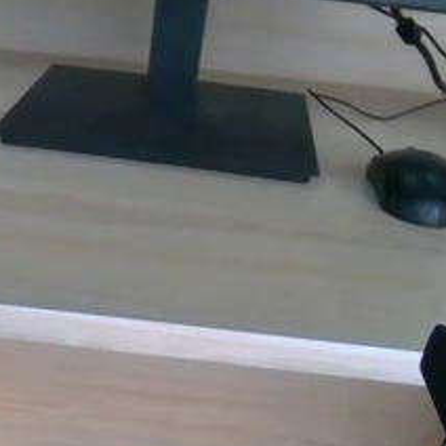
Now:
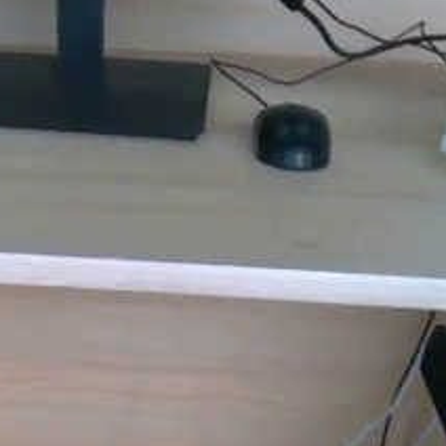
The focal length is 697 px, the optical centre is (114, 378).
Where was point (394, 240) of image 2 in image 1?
out of view
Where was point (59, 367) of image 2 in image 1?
[95, 393]
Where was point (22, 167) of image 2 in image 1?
[129, 207]
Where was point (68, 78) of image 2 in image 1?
[158, 103]
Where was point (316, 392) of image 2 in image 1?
[361, 432]
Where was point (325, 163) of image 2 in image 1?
out of view
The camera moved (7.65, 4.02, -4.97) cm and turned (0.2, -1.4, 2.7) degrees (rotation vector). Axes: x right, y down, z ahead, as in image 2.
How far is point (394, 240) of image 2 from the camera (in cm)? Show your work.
Match in image 1: out of view, so can't triangulate
Depth ~ 39.1 cm
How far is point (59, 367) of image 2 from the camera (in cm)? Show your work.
Match in image 1: (95, 393)
Lens distortion: small
With the camera's turn undone = (95, 393) rotated by (-0.2, 1.4, -2.7) degrees = (113, 396)
Disparity in x = 113 - 59 = 54 px
Pixels from centre = 113 - 114 = -1 px
Depth = (focal length * move right - pixels from centre * move ahead) / disparity = (697 * 7.65 - (-1) * (-4.97)) / 54 = (5332.05 - 4.97) / 54 = 5327.08 / 54 = 98.6 cm
